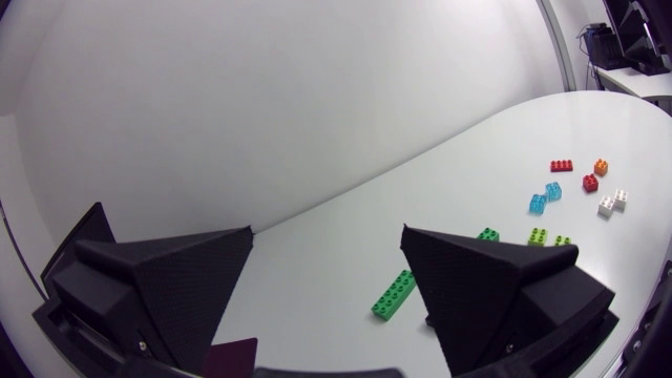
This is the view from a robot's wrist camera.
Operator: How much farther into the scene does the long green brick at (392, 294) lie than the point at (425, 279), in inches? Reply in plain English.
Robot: Depth-wise, the long green brick at (392, 294) exceeds the point at (425, 279) by 10.0 inches.
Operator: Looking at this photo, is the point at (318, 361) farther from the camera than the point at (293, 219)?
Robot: No
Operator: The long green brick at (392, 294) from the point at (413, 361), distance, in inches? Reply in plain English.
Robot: The 3D distance between the long green brick at (392, 294) and the point at (413, 361) comes to 5.0 inches.
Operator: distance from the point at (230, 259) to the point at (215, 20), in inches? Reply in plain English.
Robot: Measured in 3D, the distance from the point at (230, 259) to the point at (215, 20) is 35.1 inches.
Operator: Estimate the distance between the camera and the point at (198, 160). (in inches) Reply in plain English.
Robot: The picture puts the point at (198, 160) at a depth of 32.1 inches.
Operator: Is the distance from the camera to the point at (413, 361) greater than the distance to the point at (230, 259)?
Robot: Yes
